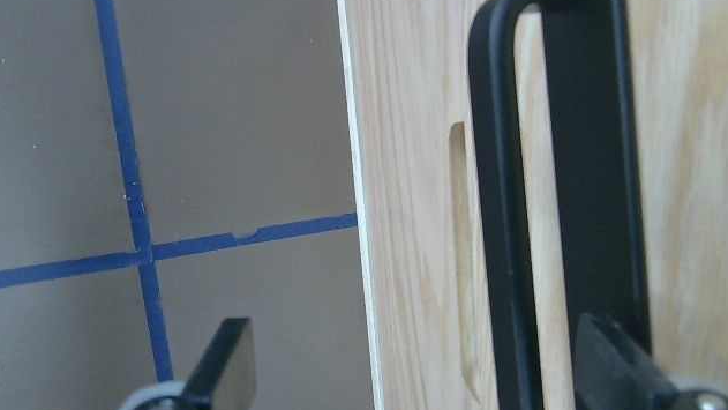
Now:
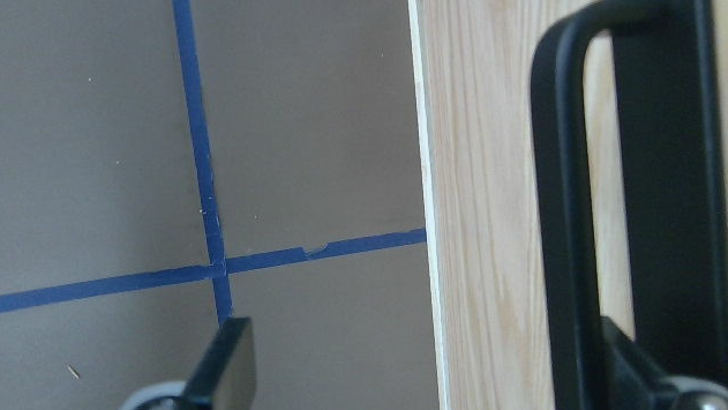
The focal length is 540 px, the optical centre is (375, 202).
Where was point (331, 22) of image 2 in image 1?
[258, 7]
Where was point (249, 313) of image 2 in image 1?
[178, 300]
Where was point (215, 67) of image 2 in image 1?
[137, 50]
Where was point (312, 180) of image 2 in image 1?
[240, 165]
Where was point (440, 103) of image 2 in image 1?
[366, 88]
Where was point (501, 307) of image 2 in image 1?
[423, 285]
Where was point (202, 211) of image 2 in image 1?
[126, 197]
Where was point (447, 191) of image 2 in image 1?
[374, 175]
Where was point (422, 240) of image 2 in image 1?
[353, 225]
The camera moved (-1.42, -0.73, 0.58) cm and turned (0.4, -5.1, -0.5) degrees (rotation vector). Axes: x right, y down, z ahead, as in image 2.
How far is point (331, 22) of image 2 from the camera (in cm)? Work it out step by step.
Same point in image 1: (258, 7)
Lens distortion: small
Corrected for the turn = (258, 7) rotated by (-0.4, 5.1, 0.5) degrees = (309, 13)
Disparity in x = 309 - 331 = -22 px
Pixels from centre = 309 - 375 = -66 px
Depth = (focal length · move right - pixels from centre · move ahead) / disparity = (540 · (-1.42) - (-66) · 0.58) / (-22) = (-766.8 - (-38.28)) / (-22) = -728.52 / (-22) = 33.1 cm
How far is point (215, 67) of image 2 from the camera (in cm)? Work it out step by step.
Same point in image 1: (137, 50)
Lens distortion: small
Corrected for the turn = (137, 50) rotated by (-0.4, 5.1, 0.5) degrees = (194, 57)
Disparity in x = 194 - 215 = -21 px
Pixels from centre = 194 - 375 = -181 px
Depth = (focal length · move right - pixels from centre · move ahead) / disparity = (540 · (-1.42) - (-181) · 0.58) / (-21) = (-766.8 - (-104.98)) / (-21) = -661.82 / (-21) = 31.5 cm
